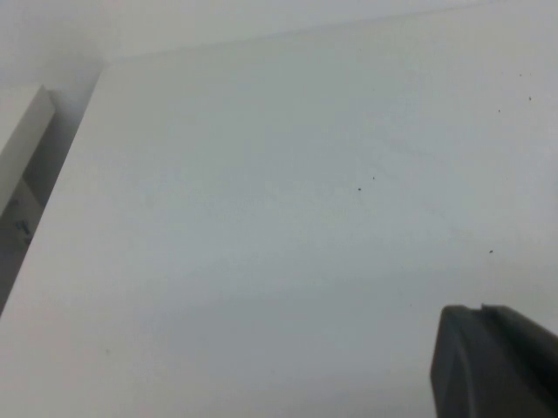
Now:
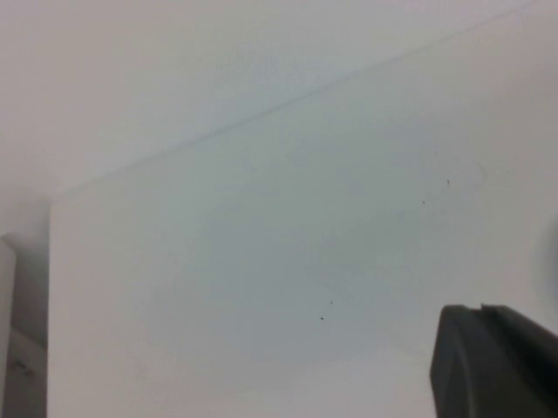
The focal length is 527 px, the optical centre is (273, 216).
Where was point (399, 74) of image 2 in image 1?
[509, 15]
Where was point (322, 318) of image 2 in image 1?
[379, 182]
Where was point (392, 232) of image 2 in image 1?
[477, 126]
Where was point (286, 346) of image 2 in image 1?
[333, 197]
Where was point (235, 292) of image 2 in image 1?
[289, 149]
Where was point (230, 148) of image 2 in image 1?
[315, 47]
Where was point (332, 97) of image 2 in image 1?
[433, 23]
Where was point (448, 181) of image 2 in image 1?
[549, 97]
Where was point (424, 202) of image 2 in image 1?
[518, 109]
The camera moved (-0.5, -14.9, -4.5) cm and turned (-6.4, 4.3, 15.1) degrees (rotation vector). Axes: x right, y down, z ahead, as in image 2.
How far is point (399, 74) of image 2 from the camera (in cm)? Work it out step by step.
Match in image 1: (509, 15)
Lens distortion: small
With the camera's turn undone = (509, 15) rotated by (6.4, -4.3, -15.1) degrees = (406, -101)
Disparity in y = -101 - 74 = -175 px
Pixels from centre = -101 - 216 = -317 px
Depth = (focal length * move down - pixels from centre * move ahead) / disparity = (527 * (-14.9) - (-317) * (-4.5)) / (-175) = (-7852.3 - 1426.5) / (-175) = -9278.8 / (-175) = 53.0 cm
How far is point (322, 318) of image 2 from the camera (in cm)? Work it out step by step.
Match in image 1: (379, 182)
Lens distortion: small
With the camera's turn undone = (379, 182) rotated by (6.4, -4.3, -15.1) degrees = (320, 102)
Disparity in y = 102 - 318 = -216 px
Pixels from centre = 102 - 216 = -114 px
Depth = (focal length * move down - pixels from centre * move ahead) / disparity = (527 * (-14.9) - (-114) * (-4.5)) / (-216) = (-7852.3 - 513) / (-216) = -8365.3 / (-216) = 38.7 cm
